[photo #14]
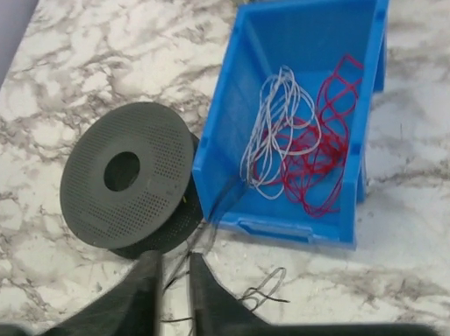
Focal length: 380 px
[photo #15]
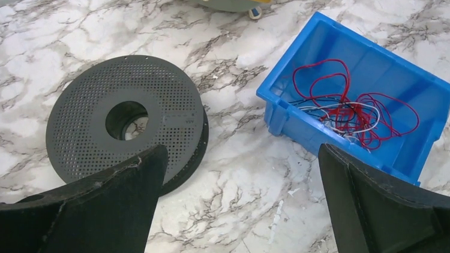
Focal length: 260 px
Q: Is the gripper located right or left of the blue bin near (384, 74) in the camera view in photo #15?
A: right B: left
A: B
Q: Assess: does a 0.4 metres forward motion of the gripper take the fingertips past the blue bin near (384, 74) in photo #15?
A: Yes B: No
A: A
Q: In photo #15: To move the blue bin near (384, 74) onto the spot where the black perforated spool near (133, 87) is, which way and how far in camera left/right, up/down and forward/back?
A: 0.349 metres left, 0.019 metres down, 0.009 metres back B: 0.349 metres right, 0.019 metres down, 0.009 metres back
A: A
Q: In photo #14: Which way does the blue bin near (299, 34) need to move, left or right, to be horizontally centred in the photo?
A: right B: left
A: B
